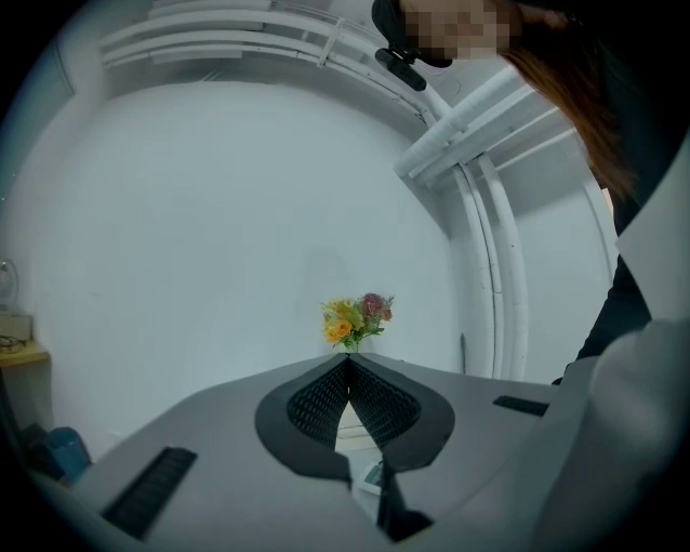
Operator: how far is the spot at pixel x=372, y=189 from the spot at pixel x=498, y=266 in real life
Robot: 33.3 in
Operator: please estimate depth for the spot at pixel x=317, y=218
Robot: 28.2 in
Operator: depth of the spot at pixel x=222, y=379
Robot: 17.7 in
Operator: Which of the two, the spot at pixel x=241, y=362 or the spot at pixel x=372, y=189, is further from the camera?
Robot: the spot at pixel x=372, y=189
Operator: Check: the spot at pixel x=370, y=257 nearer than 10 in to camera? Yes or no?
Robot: no
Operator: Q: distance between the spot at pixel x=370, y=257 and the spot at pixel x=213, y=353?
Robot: 30.8 in
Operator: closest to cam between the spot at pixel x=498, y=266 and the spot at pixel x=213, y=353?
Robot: the spot at pixel x=213, y=353
